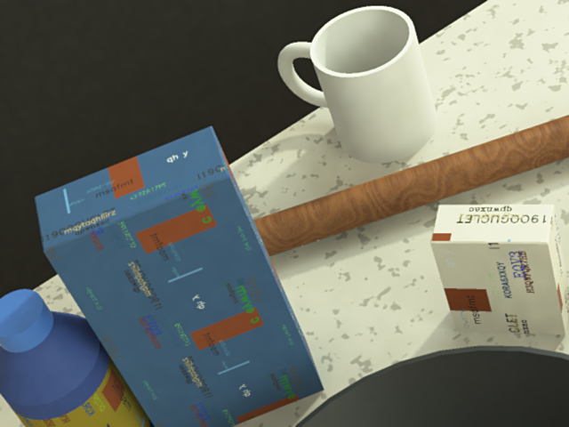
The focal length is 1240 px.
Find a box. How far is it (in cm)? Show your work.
Position in the image: (180, 286)
Edge pixels: (94, 331), (268, 254)
Size in the image = sqrt((268 - 94)^2 + (331 - 254)^2) = 190 px
Physical size ≈ 9.5 cm
Depth = focal length * physical size / size in the image = 1240 * 9.5 / 190 = 62.0 cm
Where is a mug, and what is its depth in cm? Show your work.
Position in the image: (372, 100)
Edge pixels: (330, 21), (408, 155)
Size in the image = sqrt((408 - 330)^2 + (155 - 21)^2) = 155 px
Physical size ≈ 9.9 cm
Depth = focal length * physical size / size in the image = 1240 * 9.9 / 155 = 79.2 cm
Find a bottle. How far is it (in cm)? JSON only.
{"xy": [60, 369], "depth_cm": 62.5}
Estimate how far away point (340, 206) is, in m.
0.755
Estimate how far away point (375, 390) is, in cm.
63.8
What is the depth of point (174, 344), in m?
0.639
